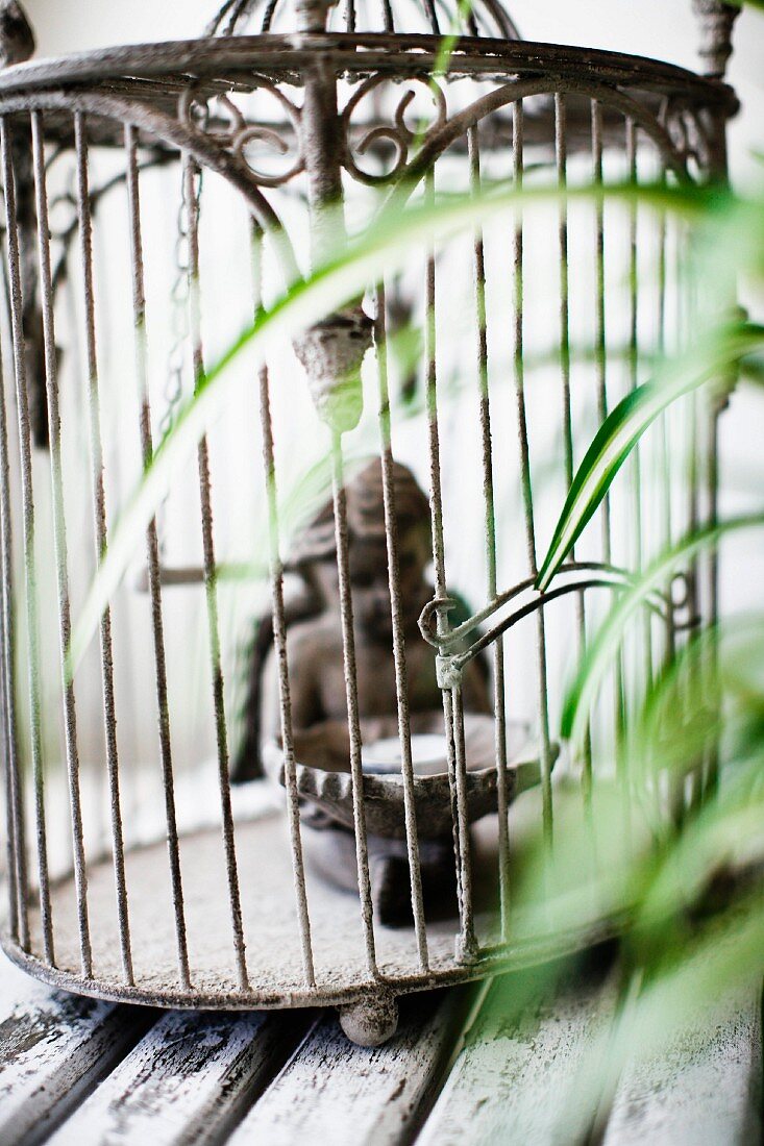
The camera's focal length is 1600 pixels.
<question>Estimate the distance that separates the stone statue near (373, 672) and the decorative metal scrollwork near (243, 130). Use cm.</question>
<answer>Approx. 28.3 centimetres.</answer>
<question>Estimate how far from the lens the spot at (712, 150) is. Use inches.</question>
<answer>Approx. 25.3 inches.</answer>
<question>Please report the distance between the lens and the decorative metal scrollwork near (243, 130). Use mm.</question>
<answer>Approx. 539 millimetres.</answer>
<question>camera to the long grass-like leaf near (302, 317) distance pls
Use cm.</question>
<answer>Approx. 39.0 centimetres.</answer>
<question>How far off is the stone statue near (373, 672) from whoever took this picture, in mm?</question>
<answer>Approx. 739 millimetres.</answer>
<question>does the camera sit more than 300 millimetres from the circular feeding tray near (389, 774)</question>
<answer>Yep.</answer>
